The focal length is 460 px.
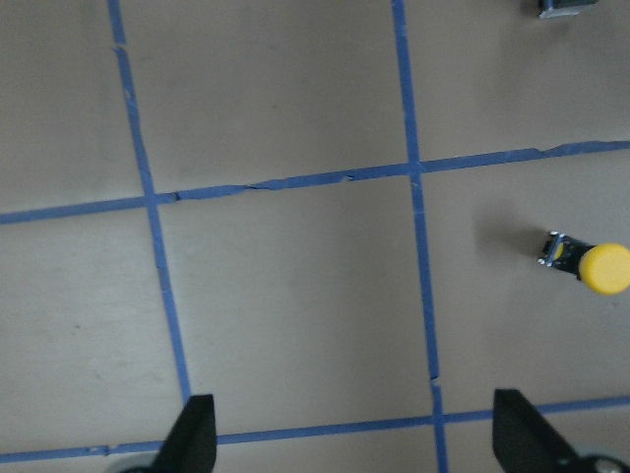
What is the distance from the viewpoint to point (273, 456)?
17.87 inches

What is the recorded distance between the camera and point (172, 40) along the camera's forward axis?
0.39 m

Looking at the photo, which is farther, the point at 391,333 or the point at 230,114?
the point at 391,333

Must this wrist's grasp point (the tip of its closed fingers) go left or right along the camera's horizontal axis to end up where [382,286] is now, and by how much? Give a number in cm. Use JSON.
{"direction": "right", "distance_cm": 4.8}

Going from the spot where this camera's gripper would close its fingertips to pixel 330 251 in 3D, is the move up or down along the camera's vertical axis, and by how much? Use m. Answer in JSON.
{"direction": "up", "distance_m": 0.044}

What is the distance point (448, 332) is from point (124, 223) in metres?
0.32

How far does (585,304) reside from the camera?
41.7 centimetres

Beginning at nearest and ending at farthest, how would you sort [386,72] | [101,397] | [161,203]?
[386,72] → [161,203] → [101,397]

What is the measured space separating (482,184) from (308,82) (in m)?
0.18

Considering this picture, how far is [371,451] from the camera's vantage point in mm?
449

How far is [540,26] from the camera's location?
14.99 inches

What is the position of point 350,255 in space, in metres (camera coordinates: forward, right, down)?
(0.418, 0.031, 0.017)

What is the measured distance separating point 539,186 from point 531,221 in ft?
0.10

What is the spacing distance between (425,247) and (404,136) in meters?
0.10

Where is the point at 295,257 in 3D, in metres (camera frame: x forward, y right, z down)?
(0.421, -0.020, 0.019)

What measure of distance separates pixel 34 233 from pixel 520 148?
1.466 ft

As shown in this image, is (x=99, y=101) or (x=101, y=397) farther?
(x=101, y=397)

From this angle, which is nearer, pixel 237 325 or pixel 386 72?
pixel 386 72

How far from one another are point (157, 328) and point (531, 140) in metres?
0.38

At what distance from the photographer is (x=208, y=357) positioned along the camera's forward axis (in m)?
0.44

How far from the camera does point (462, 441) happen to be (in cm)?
44.3

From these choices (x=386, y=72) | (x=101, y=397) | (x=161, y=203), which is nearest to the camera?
(x=386, y=72)

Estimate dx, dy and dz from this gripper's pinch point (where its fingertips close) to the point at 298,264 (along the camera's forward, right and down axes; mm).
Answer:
(261, -29, -32)

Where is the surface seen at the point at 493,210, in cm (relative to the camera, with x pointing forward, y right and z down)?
(40.7, 15.7, -2.3)

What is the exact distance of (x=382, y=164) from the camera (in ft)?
1.33

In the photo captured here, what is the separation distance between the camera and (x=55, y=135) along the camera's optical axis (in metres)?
0.41

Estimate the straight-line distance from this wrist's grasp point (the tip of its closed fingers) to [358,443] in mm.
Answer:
324
